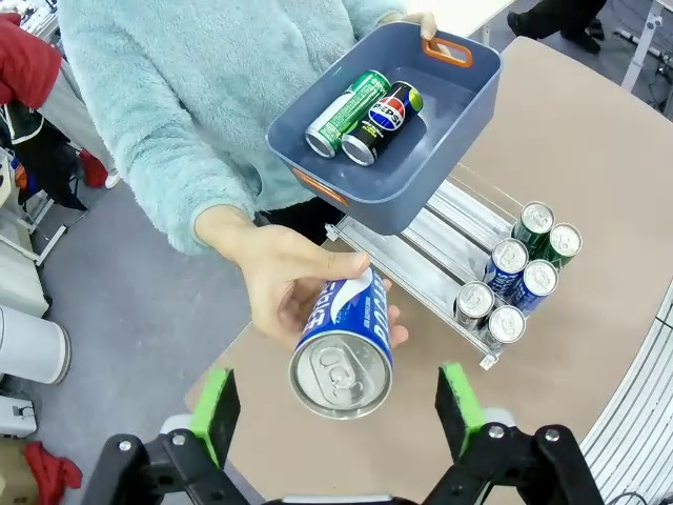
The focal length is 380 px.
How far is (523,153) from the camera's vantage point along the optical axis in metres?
0.690

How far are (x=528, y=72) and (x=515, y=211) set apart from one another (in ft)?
1.310

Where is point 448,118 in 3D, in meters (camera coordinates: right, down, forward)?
(0.149, -0.186, 0.477)

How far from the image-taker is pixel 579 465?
0.250ft

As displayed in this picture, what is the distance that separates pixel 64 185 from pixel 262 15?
2.223m

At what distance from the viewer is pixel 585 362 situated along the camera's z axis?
532mm

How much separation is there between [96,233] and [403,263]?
2242 millimetres

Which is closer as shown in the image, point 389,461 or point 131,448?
point 131,448

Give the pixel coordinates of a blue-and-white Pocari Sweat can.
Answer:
[343, 352]

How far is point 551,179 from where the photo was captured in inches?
25.82

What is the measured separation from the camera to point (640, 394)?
579mm

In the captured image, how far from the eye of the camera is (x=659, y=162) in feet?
1.985

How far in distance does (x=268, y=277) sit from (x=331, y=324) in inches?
3.93

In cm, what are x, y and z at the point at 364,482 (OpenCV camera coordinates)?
(4.3, 37.6, 55.3)

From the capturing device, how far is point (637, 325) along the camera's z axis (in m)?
0.522

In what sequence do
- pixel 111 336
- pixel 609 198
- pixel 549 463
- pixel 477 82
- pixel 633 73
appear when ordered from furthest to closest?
pixel 111 336, pixel 633 73, pixel 609 198, pixel 477 82, pixel 549 463

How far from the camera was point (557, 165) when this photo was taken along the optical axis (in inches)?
26.07

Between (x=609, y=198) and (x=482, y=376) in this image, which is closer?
(x=482, y=376)
